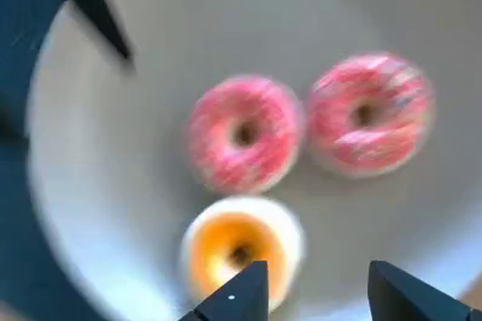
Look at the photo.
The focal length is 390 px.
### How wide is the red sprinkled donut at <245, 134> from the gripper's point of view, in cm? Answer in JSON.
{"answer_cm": 4.7}

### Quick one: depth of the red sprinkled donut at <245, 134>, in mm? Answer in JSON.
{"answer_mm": 166}

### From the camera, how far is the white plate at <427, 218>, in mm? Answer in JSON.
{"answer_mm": 160}

